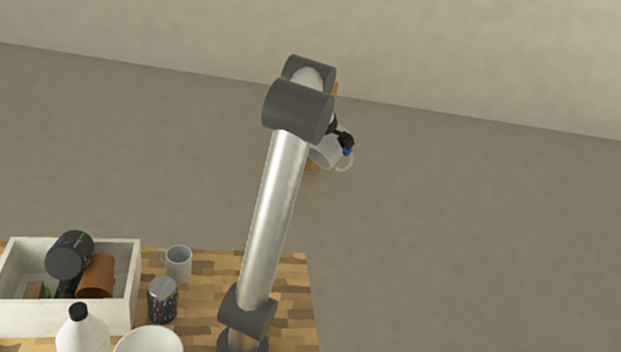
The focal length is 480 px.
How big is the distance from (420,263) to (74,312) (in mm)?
2105

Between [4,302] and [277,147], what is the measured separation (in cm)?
68.8

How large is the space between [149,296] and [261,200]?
422mm

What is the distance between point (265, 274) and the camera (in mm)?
974

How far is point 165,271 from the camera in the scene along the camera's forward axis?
1.299 m

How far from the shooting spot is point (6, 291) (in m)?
1.106

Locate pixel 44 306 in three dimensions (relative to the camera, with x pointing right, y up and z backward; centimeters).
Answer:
(-57.7, -28.2, -102.7)

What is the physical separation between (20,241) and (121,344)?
1.179 feet

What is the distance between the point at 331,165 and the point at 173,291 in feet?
1.635

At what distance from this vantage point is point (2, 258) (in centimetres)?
109.6

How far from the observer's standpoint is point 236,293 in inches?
40.34

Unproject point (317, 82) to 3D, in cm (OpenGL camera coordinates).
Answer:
(1.4, 19.0, -97.6)

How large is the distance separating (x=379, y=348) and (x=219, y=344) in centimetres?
122.9

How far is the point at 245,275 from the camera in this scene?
38.72 inches

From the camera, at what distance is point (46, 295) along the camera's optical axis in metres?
1.151

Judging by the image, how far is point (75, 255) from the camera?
1.063 metres

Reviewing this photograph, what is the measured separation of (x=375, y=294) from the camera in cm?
240.9

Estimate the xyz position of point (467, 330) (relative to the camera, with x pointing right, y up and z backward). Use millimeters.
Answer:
(757, -743, -2331)
